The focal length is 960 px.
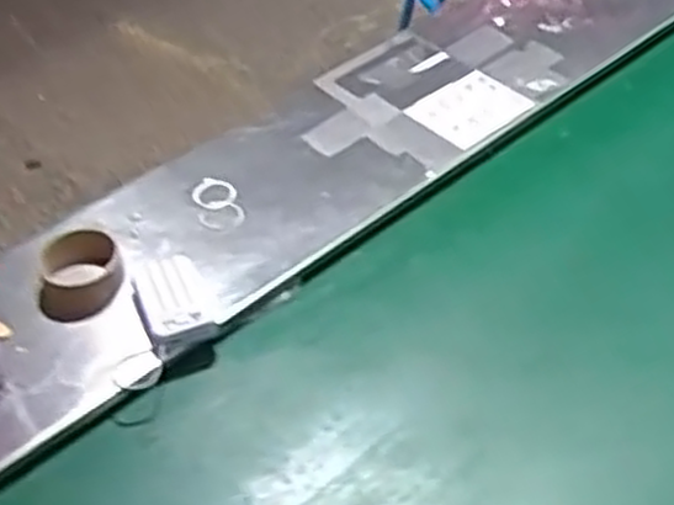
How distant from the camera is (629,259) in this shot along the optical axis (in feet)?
3.40

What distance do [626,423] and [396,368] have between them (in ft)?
0.72

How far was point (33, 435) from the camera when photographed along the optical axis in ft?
2.82

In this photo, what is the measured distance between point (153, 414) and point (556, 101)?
25.74 inches

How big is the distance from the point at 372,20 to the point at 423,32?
1486mm

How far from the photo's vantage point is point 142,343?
92.0 centimetres

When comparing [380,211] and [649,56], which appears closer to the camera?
[380,211]

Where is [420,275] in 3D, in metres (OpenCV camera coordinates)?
(0.089, 0.024, 1.024)

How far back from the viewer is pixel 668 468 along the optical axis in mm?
894

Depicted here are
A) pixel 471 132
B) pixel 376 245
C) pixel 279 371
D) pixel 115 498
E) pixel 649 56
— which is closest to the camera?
pixel 115 498

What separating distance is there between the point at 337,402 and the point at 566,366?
0.22m

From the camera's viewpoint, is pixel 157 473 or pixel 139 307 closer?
pixel 157 473

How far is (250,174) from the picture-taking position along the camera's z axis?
1.10 metres

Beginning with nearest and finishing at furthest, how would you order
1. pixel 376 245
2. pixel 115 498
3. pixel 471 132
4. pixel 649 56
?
pixel 115 498
pixel 376 245
pixel 471 132
pixel 649 56

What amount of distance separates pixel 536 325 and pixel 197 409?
1.135 ft

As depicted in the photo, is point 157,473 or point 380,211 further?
point 380,211

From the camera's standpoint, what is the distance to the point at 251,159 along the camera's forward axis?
1.12 metres

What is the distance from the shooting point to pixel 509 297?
1.00m

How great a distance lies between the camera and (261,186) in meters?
1.09

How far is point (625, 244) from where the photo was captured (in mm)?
1049

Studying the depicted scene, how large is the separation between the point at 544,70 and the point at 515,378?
50.5cm

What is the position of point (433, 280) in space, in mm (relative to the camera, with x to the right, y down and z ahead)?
(101, 29, 1020)

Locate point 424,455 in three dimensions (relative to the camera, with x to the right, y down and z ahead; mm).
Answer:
(78, 182, 867)
